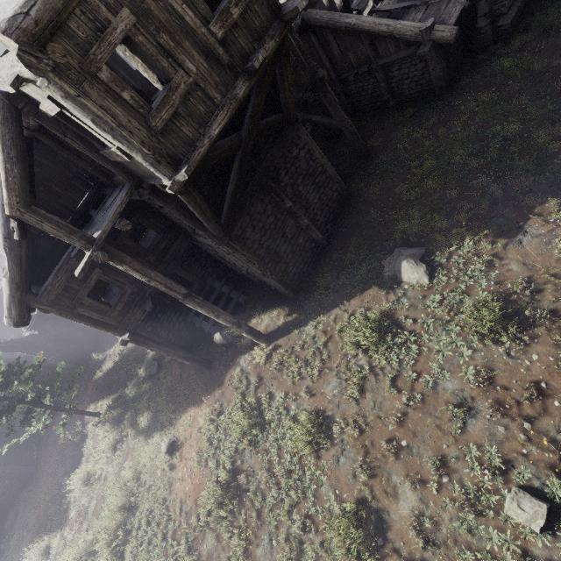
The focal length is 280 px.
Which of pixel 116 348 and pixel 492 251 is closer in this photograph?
pixel 492 251

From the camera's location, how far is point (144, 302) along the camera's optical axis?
1073cm

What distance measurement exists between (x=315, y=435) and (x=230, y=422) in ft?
12.7

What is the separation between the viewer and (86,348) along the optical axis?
926 inches

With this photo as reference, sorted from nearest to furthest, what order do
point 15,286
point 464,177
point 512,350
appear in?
point 512,350
point 15,286
point 464,177

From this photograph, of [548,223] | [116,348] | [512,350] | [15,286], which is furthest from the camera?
[116,348]

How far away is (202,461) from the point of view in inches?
437

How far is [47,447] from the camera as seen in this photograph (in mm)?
20062

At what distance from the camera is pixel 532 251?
728cm

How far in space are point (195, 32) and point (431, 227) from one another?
8.35 m

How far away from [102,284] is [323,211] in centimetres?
1132

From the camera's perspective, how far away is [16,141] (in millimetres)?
5879

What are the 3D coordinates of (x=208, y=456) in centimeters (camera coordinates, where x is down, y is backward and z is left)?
(691, -1103, 284)

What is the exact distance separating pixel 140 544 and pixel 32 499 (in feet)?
42.3

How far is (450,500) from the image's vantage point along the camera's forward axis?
603 centimetres

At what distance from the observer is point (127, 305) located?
10516 mm

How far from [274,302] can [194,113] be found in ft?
27.8

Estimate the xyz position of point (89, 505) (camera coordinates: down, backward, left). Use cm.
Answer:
(1128, -1407, 956)

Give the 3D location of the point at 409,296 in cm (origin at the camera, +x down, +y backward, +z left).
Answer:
(50, -870, -401)

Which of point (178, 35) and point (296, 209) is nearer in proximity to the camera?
point (178, 35)

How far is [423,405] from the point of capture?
7.20m

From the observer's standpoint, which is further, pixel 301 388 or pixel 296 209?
pixel 296 209

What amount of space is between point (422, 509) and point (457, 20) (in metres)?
17.5
